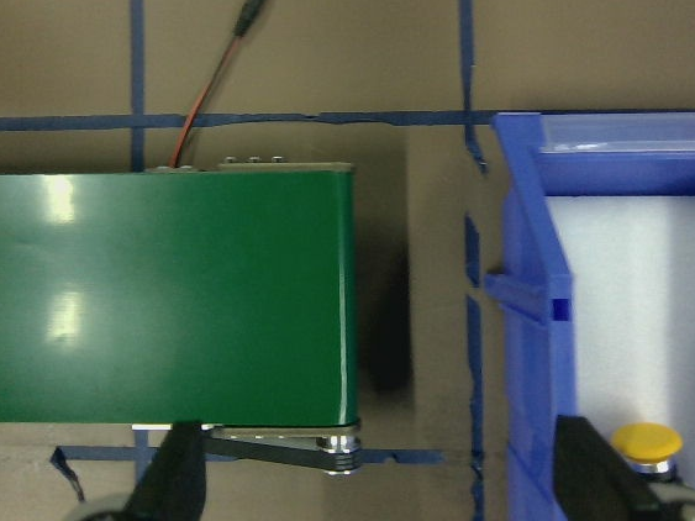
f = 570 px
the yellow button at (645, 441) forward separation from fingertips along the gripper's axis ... 0.188m
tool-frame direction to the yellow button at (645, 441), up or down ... down
